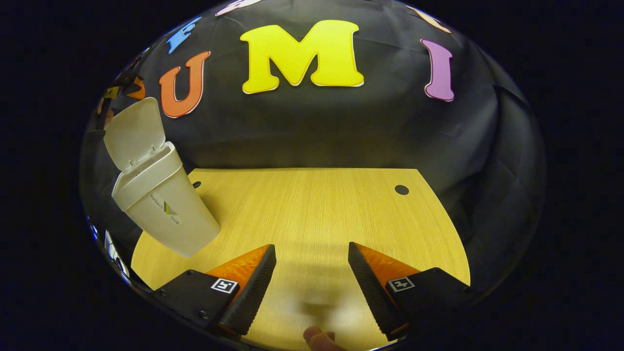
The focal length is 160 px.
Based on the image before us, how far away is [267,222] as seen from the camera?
1.381ft

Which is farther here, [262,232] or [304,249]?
[262,232]

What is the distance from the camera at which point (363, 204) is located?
1.513 feet

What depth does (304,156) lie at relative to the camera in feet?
1.862

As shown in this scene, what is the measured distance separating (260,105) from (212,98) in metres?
0.196

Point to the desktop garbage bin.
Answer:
[163, 214]

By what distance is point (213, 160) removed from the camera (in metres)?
0.583

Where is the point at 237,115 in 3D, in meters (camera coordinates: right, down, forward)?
(-0.254, -0.249, 0.434)

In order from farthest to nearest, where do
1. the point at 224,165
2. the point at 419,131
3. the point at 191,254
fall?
the point at 224,165 → the point at 419,131 → the point at 191,254

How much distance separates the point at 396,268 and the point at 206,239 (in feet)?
1.498

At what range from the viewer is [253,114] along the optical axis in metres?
0.434

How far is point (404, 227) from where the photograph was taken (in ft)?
1.216

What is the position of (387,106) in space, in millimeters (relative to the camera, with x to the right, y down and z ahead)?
(228, -261, 388)

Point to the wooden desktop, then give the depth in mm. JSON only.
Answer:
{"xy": [317, 214], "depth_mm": 442}

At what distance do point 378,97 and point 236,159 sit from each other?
0.580 m

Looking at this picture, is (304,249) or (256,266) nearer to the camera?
(256,266)

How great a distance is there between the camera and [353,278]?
27.4 cm

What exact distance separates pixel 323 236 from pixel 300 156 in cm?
33.3

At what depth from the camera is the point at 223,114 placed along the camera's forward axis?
0.428m
